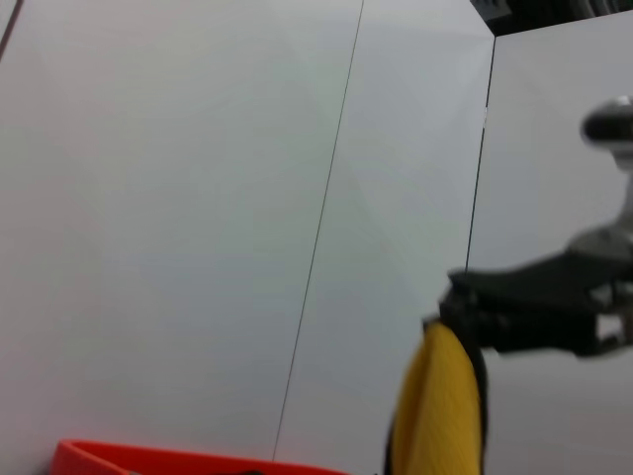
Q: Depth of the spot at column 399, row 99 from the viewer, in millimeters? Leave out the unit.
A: 885
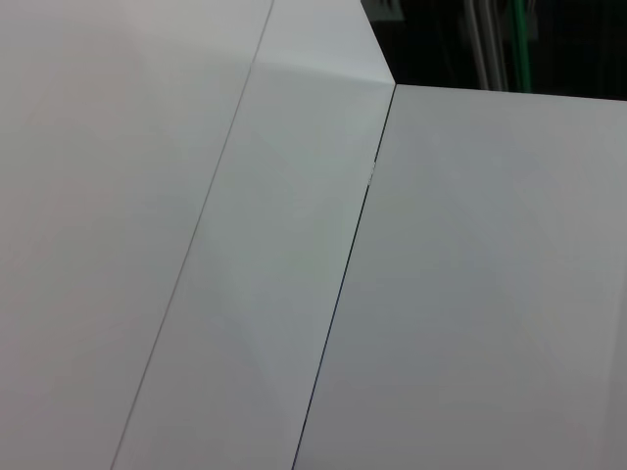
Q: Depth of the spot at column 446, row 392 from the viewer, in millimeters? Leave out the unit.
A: 857
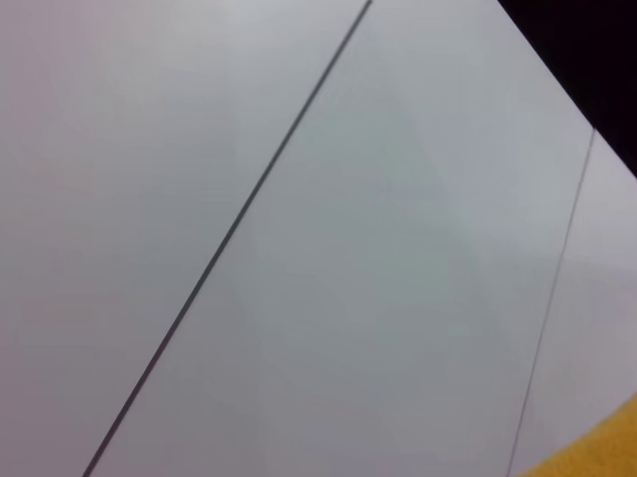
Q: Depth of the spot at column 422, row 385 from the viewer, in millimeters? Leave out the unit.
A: 642
